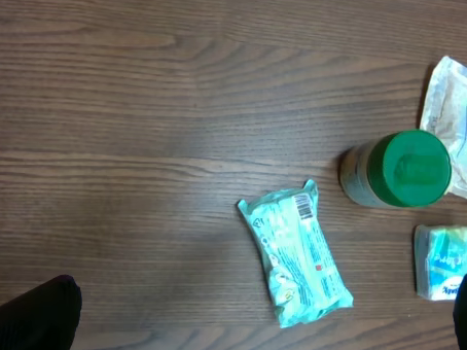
Q: Need the green-lidded jar at [395, 170]'s length. Measure in centimetres.
A: 9.7 cm
Q: how wide the green-lidded jar at [395, 170] is? Measure in centimetres.
A: 6.0 cm
Q: Compute the norm of the vector from the green-lidded jar at [395, 170] to the barcode at [301, 198]. Measure in centimetres.
A: 8.9 cm
Q: What's the z-distance of the barcode at [301, 198] from the camera? Measure in centimetres.
A: 32.2 cm
